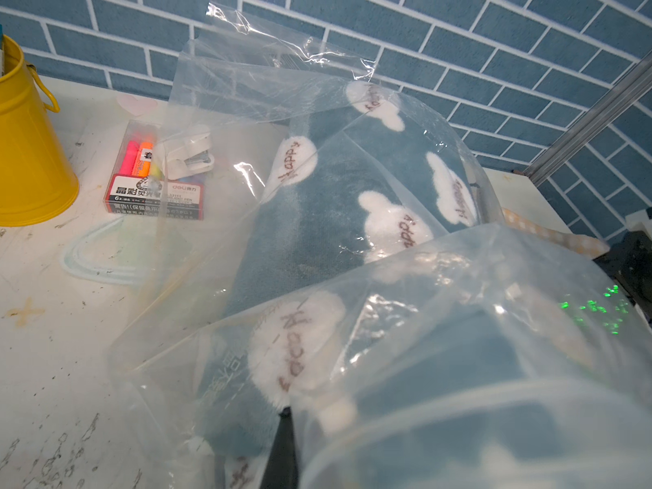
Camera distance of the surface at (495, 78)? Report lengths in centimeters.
Around 51.7 centimeters
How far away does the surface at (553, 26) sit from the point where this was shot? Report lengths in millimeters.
Around 474 millimeters
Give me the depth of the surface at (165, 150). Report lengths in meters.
Around 0.310 meters
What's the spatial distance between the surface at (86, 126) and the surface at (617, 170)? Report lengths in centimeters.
Around 89.1 centimeters
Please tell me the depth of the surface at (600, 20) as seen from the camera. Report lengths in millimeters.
Around 483 millimeters
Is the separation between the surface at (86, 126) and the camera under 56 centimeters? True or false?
True
